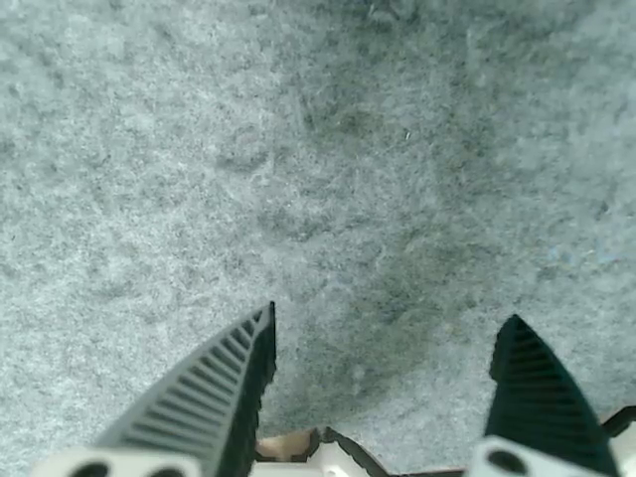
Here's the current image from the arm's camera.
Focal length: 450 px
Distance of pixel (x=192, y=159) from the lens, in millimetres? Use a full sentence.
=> From the lens, pixel (x=192, y=159) is about 153 millimetres away.
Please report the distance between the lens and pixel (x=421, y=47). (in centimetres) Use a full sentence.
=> From the viewpoint of this photo, pixel (x=421, y=47) is 12.9 centimetres away.
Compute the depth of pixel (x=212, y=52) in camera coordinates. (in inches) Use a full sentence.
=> From the viewpoint of this photo, pixel (x=212, y=52) is 5.2 inches away.
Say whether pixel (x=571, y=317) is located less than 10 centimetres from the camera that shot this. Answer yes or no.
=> no
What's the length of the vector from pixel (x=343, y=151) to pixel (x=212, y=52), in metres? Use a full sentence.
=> A straight line from pixel (x=343, y=151) to pixel (x=212, y=52) would be 0.050 metres long.
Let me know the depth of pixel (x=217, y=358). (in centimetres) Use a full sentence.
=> Pixel (x=217, y=358) sits 10.3 centimetres from the camera.
